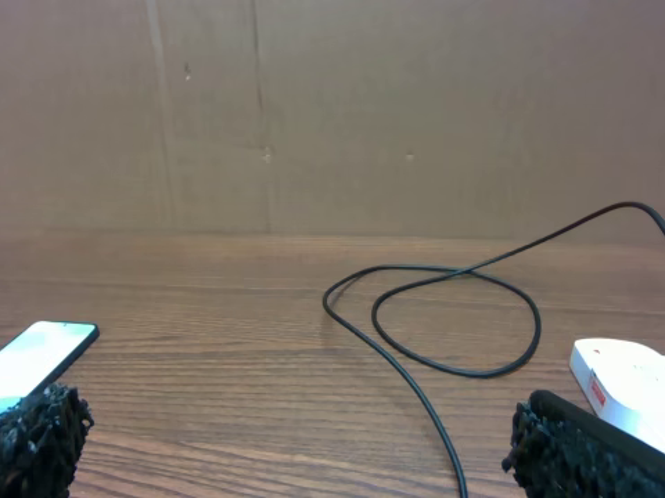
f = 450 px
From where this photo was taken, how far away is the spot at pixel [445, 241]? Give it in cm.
That's 61.7 cm.
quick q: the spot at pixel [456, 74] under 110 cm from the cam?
yes
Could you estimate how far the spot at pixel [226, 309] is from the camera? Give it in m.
0.476 m, roughly.
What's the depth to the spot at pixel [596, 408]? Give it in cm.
It's about 31.4 cm away.
